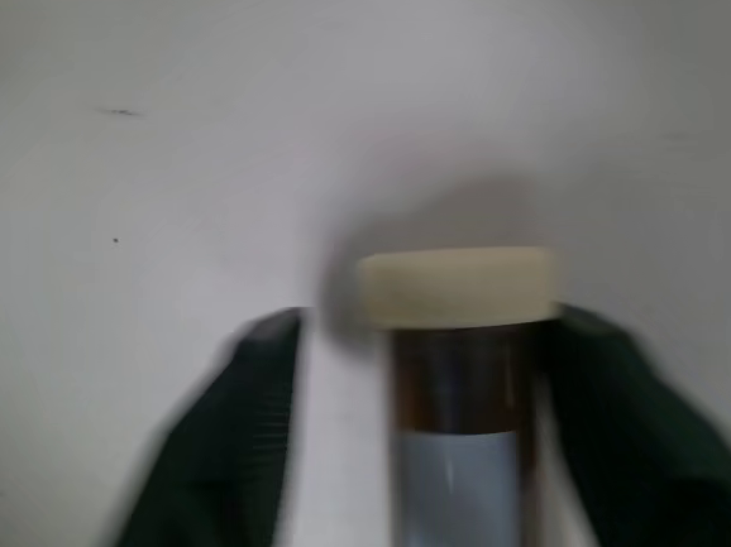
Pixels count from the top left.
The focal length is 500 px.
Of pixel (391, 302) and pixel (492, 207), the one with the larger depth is pixel (492, 207).
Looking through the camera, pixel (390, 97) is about 11.3 centimetres away.
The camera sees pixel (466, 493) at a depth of 8.3 centimetres.
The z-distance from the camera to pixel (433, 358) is 8.5 centimetres.
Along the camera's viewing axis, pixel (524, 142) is 10.7 centimetres out.
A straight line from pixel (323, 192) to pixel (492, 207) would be 3.9 centimetres long.
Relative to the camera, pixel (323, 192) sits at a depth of 11.7 centimetres.
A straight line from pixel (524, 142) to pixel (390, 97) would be 3.1 centimetres long.
